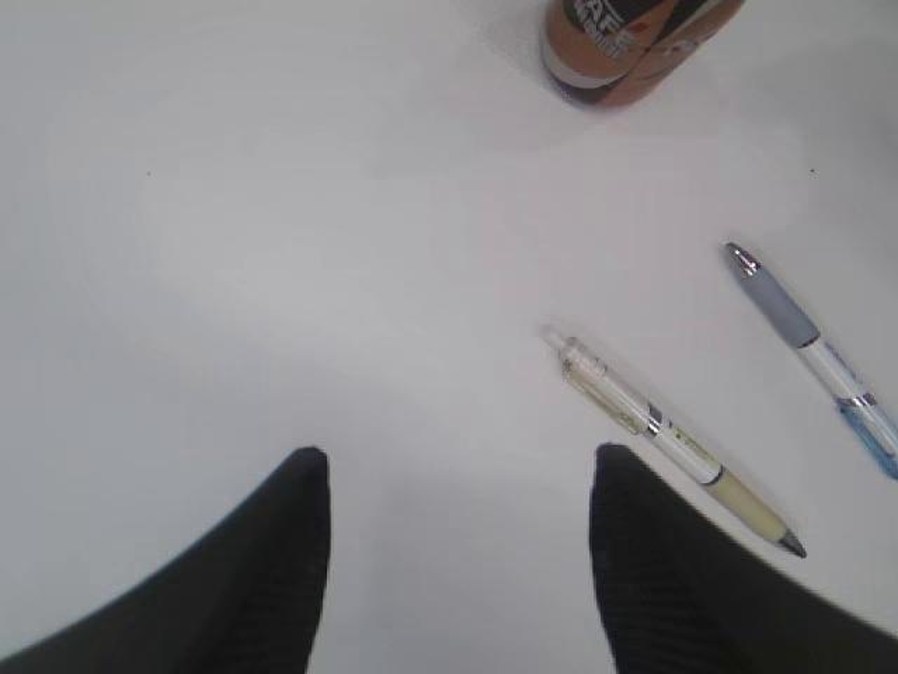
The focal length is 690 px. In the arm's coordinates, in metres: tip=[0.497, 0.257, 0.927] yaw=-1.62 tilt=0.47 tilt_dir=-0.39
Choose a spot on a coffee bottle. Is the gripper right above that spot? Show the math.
Coffee bottle: at (609, 49)
Going straight down, the gripper lands at: (389, 422)
Error right in the picture ≈ 0.074 m
Error up in the picture ≈ 0.138 m
Picture right, in the arm's axes = (cos(yaw), sin(yaw)) = (cos(-1.62), sin(-1.62)) = (-0.049, -0.999)
Picture up, in the arm's axes = (-sin(yaw), cos(yaw)) = (0.999, -0.049)
Move = error right · picture right + error up · picture up = 0.074 · (-0.049, -0.999) + 0.138 · (0.999, -0.049) = (0.134, -0.081) m
Target = tip + move = (0.497, 0.257) + (0.134, -0.081) = (0.631, 0.176) m
Distance to move = √(0.134² + (-0.081)²) = 0.157 m
Lined up (within 0.02 m)? 0.157 ≥ 0.02, so no
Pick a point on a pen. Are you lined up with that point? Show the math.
Pen: at (591, 375)
Going straight down, the gripper lands at: (389, 422)
Error right in the picture ≈ 0.083 m
Error up in the picture ≈ 0.019 m
Picture right, in the arm's axes = (cos(yaw), sin(yaw)) = (cos(-1.62), sin(-1.62)) = (-0.049, -0.999)
Picture up, in the arm's axes = (-sin(yaw), cos(yaw)) = (0.999, -0.049)
Move = error right · picture right + error up · picture up = 0.083 · (-0.049, -0.999) + 0.019 · (0.999, -0.049) = (0.015, -0.084) m
Target = tip + move = (0.497, 0.257) + (0.015, -0.084) = (0.512, 0.173) m
Distance to move = √(0.015² + (-0.084)²) = 0.085 m
Lined up (within 0.02 m)? 0.085 ≥ 0.02, so no
